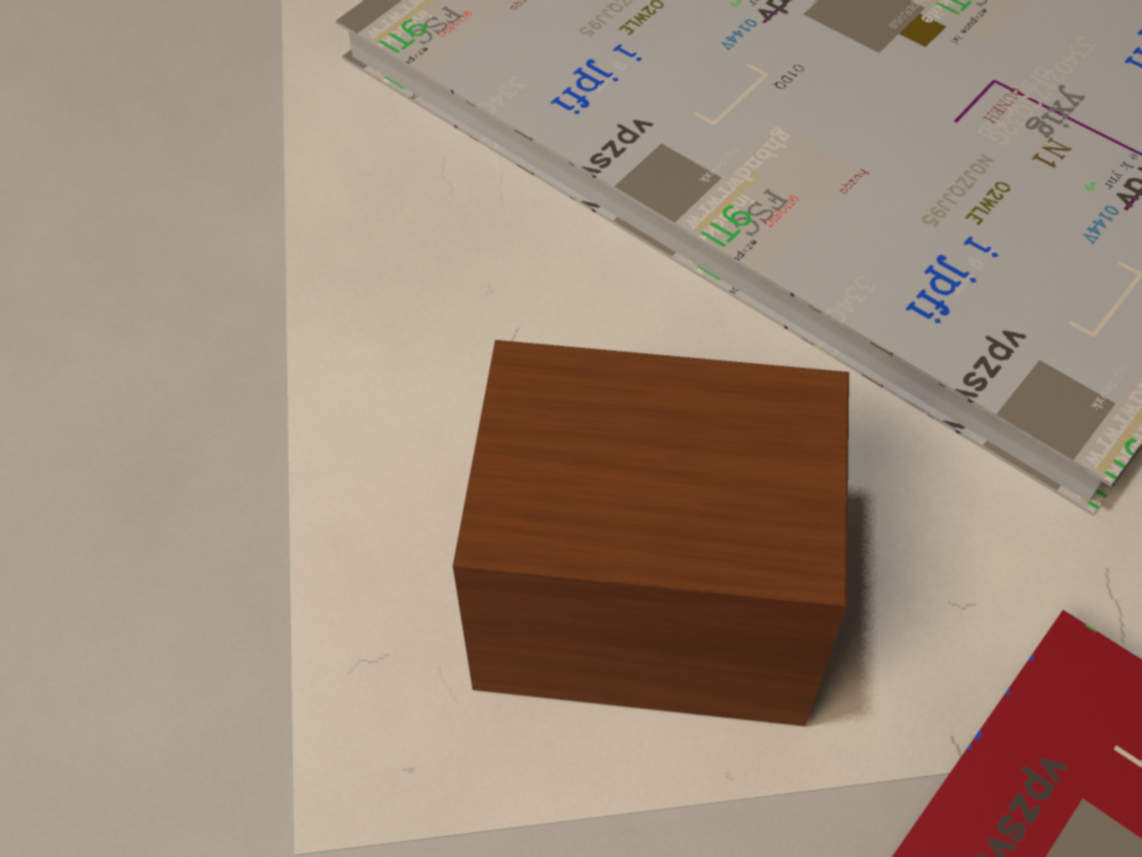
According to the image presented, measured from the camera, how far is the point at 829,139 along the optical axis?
29.9 cm

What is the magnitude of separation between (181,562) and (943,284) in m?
0.155

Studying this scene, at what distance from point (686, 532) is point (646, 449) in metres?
0.016

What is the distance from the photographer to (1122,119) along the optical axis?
302 millimetres

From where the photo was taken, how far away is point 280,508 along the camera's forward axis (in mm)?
263

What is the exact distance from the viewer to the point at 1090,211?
11.31 inches

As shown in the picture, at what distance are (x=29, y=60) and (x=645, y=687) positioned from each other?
0.705ft

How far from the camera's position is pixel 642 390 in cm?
22.2

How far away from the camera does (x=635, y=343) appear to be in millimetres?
284

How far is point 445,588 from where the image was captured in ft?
0.831

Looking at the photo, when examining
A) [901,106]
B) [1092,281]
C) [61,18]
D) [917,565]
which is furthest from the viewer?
[61,18]

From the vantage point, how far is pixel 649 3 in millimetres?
324

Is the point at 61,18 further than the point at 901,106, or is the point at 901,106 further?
the point at 61,18

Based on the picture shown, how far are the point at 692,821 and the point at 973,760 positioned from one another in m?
0.046

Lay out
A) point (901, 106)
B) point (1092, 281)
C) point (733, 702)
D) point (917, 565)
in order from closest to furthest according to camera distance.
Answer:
point (733, 702) < point (917, 565) < point (1092, 281) < point (901, 106)

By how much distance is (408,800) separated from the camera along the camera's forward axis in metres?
0.232

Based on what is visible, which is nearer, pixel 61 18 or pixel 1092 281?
pixel 1092 281

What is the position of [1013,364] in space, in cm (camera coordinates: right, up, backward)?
(8.3, 1.2, -26.6)

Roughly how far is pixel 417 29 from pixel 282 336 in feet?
0.272

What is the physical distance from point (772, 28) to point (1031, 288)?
0.290ft

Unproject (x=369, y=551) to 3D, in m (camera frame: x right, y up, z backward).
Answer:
(-0.037, -0.023, -0.258)

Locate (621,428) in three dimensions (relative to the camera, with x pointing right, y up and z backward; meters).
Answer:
(0.008, 0.000, -0.218)

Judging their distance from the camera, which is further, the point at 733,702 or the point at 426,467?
the point at 426,467
